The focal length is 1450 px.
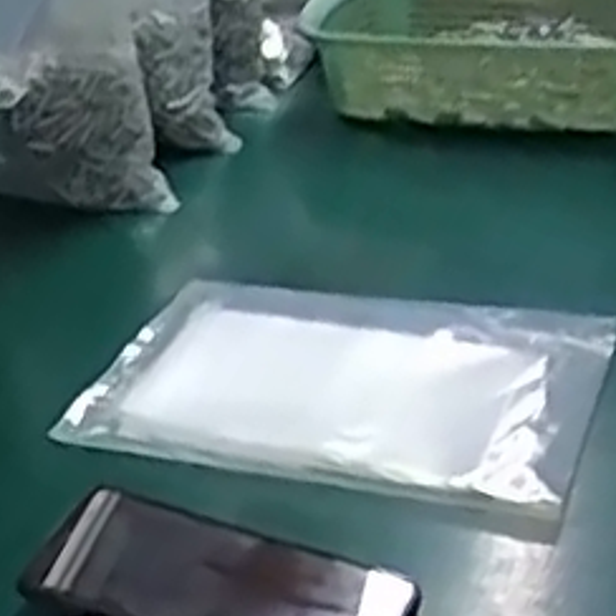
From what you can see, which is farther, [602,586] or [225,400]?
[225,400]

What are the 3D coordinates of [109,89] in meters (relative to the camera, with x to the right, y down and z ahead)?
(-0.134, -0.147, 0.992)

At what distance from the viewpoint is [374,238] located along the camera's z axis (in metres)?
1.125

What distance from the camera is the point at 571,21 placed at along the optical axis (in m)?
1.162

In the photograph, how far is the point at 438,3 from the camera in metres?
1.234

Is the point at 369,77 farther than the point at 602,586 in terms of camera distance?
Yes

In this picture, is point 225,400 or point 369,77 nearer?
point 225,400

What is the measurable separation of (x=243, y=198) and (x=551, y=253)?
9.30 inches

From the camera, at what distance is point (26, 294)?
0.975 m

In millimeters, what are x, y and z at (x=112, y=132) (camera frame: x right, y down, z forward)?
(-134, -119, 1000)

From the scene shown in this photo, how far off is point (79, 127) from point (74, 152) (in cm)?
1.9

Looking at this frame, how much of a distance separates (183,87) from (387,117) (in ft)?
0.528

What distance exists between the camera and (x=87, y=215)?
1002 millimetres

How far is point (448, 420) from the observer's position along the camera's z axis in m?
0.733

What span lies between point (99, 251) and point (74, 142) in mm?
77

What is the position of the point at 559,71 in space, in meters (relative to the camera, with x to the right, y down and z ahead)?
(0.176, -0.165, 1.056)

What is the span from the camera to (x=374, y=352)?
80.0 centimetres

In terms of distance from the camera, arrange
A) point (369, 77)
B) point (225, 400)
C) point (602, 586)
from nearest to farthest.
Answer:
point (602, 586)
point (225, 400)
point (369, 77)

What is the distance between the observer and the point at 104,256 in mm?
981

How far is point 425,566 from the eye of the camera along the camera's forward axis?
2.088 ft

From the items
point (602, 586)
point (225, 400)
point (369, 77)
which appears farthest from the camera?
point (369, 77)

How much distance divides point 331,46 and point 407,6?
0.562ft

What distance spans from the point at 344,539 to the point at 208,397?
14.5cm
